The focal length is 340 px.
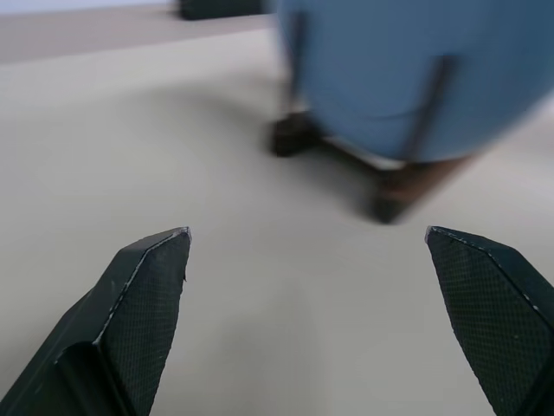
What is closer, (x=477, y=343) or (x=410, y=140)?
(x=477, y=343)

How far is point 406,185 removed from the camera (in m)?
0.212

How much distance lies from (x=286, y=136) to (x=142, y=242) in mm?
188

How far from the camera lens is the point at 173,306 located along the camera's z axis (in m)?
0.087

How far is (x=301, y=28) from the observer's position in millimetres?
200

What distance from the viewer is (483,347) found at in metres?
0.075

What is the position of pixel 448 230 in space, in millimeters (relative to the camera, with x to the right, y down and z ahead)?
(48, 6, 95)

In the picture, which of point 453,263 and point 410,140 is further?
point 410,140

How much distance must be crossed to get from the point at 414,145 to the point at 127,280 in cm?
17.1

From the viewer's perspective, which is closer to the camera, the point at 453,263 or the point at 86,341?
the point at 86,341

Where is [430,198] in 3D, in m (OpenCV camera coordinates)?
(0.109, -0.008, 0.241)

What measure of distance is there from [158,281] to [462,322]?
74 millimetres

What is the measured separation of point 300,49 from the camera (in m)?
0.209

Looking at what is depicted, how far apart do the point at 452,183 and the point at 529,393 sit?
0.220 metres

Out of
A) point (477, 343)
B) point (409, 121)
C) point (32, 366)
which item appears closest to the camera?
point (32, 366)

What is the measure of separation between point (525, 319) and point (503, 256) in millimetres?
15

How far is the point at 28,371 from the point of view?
0.054 m

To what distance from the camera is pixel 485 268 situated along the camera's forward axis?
7.5cm

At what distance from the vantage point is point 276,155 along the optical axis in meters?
0.265

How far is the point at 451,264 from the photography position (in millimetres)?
90

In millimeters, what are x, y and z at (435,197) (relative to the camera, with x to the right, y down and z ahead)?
(114, -10, 243)

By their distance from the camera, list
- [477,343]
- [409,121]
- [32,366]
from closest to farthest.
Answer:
[32,366], [477,343], [409,121]

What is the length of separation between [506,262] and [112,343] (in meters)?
0.080
